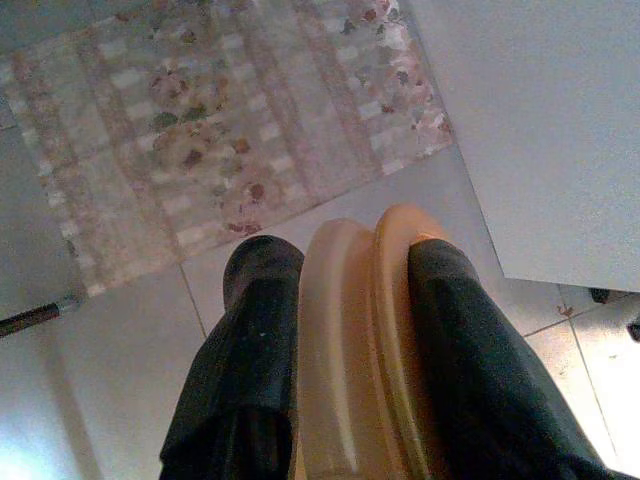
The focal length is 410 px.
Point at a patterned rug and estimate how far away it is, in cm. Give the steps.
Pixel: (185, 125)
Edges: (41, 178), (411, 36)
Apparent span = sqrt((411 - 41)^2 + (178 - 36)^2) = 396 px
True span: about 63.0 cm
Depth = focal length * true span / apparent span = 410 * 63.0 / 396 = 65.2 cm
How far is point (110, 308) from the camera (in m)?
0.62
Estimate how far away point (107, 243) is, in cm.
62.1
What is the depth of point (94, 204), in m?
0.62
